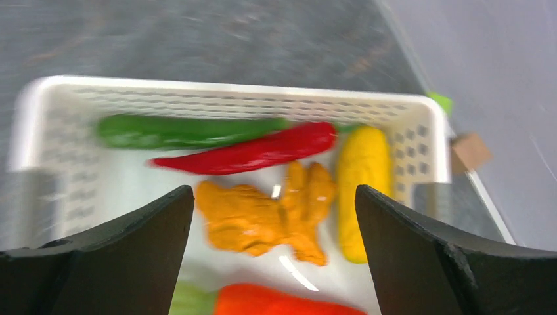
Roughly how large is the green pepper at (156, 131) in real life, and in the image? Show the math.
True size ~ 14.5 cm
Edge pixels: (96, 130), (264, 135)
Size in the image = sqrt((264 - 96)**2 + (135 - 130)**2) = 168 px
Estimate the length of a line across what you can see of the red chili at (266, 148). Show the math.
True size ~ 13.9 cm
Edge pixels: (181, 169), (335, 133)
Size in the image = sqrt((335 - 181)**2 + (169 - 133)**2) = 158 px
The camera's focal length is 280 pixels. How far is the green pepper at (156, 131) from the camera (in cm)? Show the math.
Distance = focal length * true size / size in the image = 280 * 14.5 / 168 = 24.2 cm
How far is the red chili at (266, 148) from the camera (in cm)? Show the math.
Distance = focal length * true size / size in the image = 280 * 13.9 / 158 = 24.6 cm
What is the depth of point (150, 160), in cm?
26.6
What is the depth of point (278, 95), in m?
0.205
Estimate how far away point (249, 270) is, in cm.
26.3
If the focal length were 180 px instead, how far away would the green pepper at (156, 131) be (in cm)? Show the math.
Distance = focal length * true size / size in the image = 180 * 14.5 / 168 = 15.5 cm
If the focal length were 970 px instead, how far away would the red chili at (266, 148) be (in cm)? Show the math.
Distance = focal length * true size / size in the image = 970 * 13.9 / 158 = 85.3 cm
